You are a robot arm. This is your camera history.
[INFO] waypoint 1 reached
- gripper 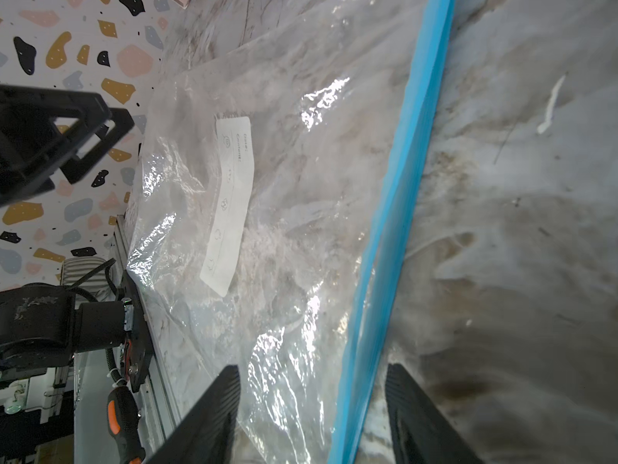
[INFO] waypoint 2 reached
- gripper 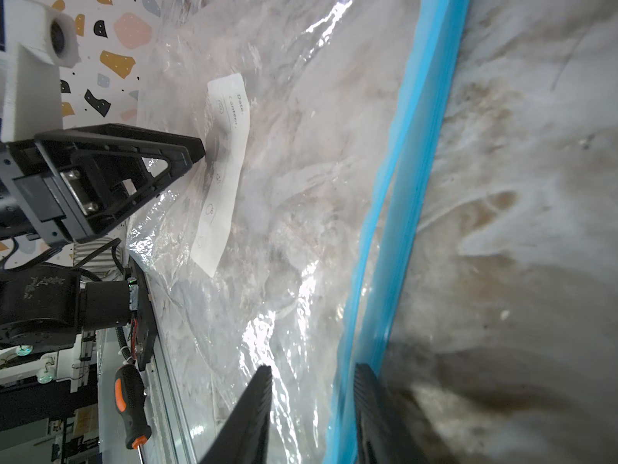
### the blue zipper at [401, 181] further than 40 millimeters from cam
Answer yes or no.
Yes

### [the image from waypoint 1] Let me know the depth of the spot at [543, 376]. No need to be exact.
82 millimeters

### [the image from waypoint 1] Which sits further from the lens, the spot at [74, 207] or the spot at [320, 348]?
The spot at [74, 207]

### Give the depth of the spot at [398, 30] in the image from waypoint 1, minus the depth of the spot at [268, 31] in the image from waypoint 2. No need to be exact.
-43 millimeters

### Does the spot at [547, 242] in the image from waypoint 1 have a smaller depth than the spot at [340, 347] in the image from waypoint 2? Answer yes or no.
Yes

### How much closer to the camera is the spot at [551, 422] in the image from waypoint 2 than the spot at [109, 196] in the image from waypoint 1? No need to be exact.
532 millimeters

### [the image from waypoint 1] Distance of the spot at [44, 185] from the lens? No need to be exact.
199 millimeters

